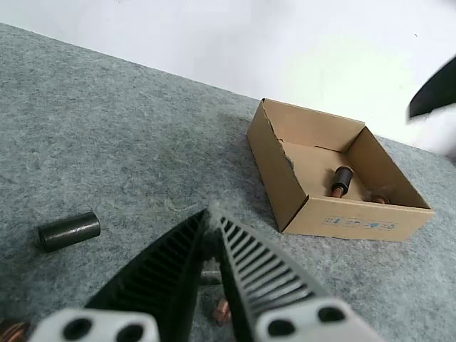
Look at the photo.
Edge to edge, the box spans 181 mm.
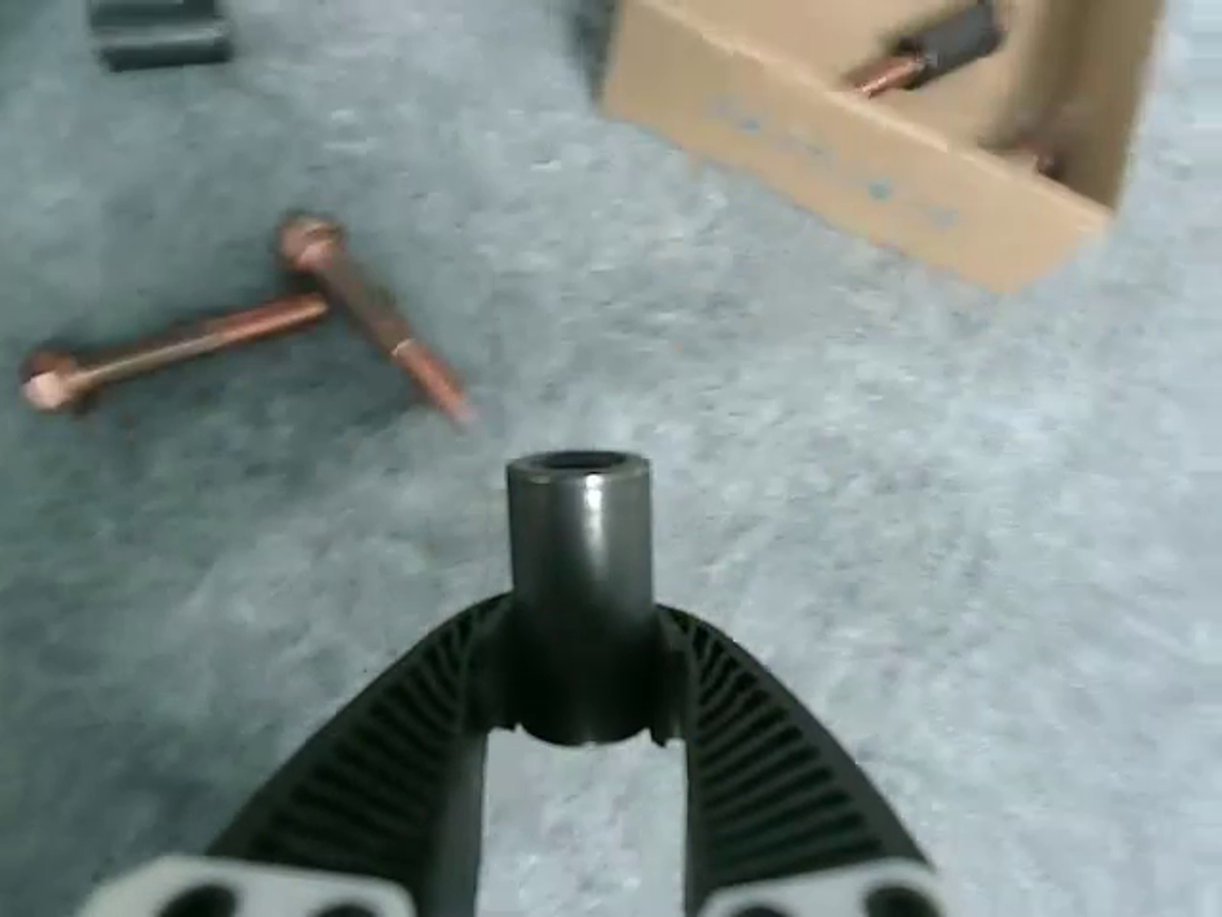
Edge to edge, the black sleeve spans 18 mm.
